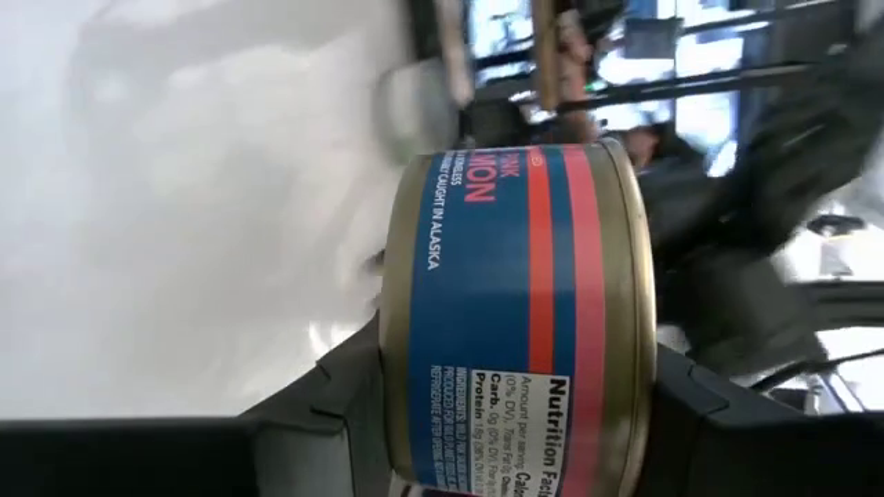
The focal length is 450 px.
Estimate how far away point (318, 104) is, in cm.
28.8
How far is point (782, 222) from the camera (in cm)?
23.0
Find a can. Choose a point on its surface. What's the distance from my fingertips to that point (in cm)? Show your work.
Where the fingertips would meet: pixel (487, 331), depth: about 11.0 cm
Can: pixel (520, 345), depth: about 7.2 cm
Ahead = object depth - fingertip depth = 7.2 - 11.0 = -3.8 cm
Right of the fingertips: about 0.2 cm
Down from the fingertips: about -0.4 cm
Distance = sqrt(ahead^2 + right^2 + down^2) = sqrt((-3.8)^2 + 0.2^2 + (-0.4)^2) = 3.8 cm
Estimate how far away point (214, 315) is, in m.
0.20
